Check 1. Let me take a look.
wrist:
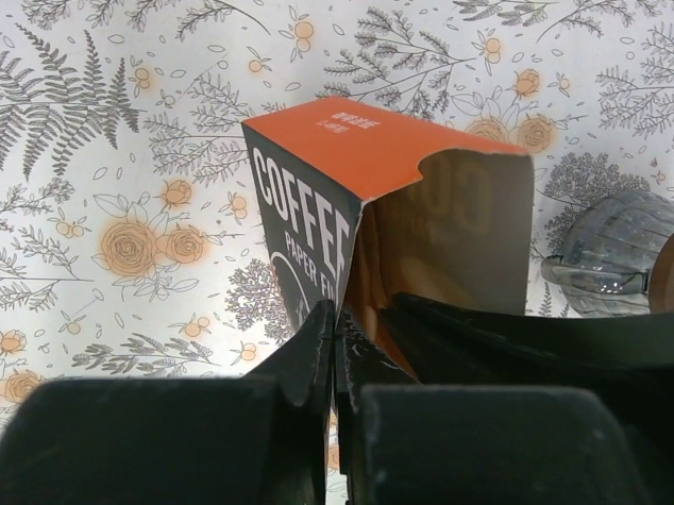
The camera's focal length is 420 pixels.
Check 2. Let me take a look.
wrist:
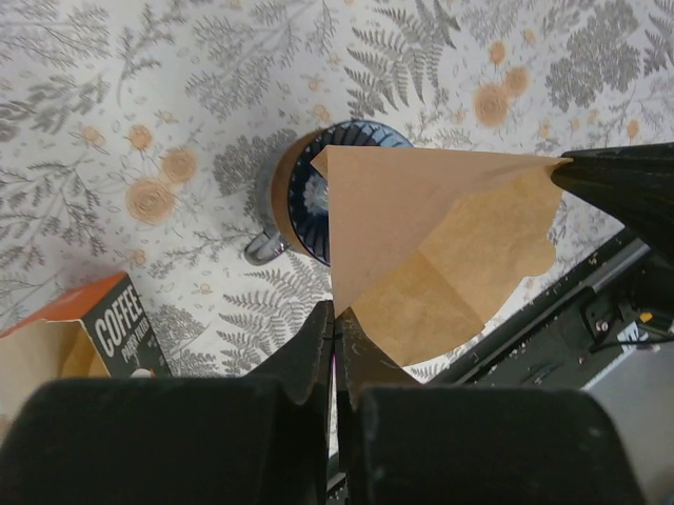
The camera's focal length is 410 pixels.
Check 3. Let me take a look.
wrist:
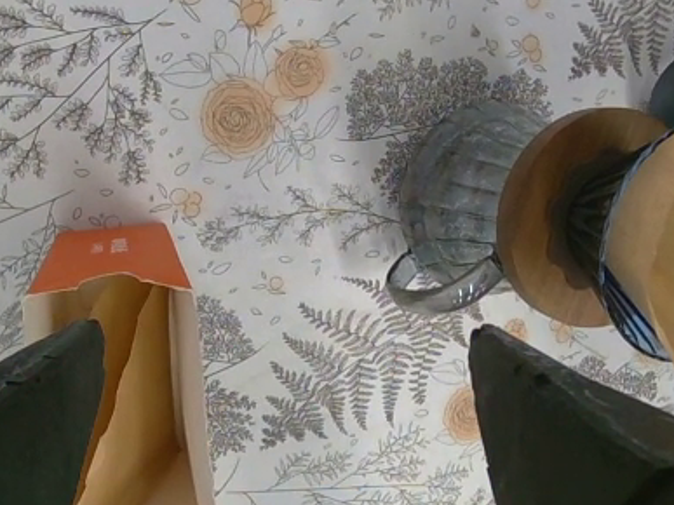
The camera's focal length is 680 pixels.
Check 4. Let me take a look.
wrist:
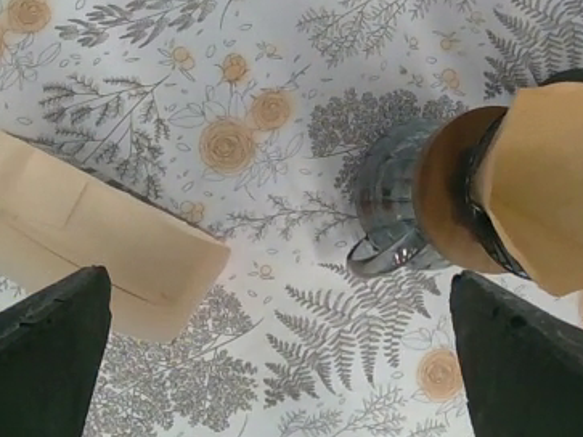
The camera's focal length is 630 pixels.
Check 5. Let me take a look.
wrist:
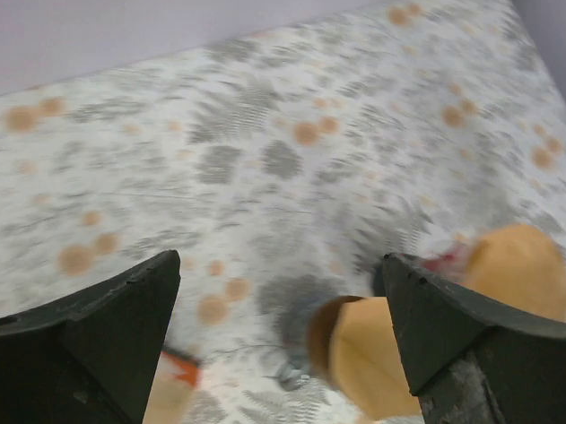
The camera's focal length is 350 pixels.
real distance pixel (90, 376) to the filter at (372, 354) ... 10.5 inches.
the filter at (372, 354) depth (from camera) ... 11.8 inches.
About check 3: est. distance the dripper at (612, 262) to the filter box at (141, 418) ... 8.1 inches.
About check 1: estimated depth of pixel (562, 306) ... 13.7 inches.
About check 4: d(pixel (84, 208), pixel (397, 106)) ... 10.2 inches.
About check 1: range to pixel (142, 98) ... 11.4 inches.
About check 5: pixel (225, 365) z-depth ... 17.5 inches.
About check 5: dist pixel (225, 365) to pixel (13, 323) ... 16.2 inches.
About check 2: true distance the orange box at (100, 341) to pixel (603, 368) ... 23.9 inches.
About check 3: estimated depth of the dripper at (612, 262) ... 9.8 inches.
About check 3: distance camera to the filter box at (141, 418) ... 11.9 inches.
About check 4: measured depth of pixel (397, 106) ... 18.5 inches.
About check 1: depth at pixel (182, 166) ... 11.9 inches.
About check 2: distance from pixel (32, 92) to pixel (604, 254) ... 25.5 inches.
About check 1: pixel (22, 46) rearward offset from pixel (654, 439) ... 7.8 inches.
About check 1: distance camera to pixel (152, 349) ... 12.8 inches.
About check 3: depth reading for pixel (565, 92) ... 16.4 inches.
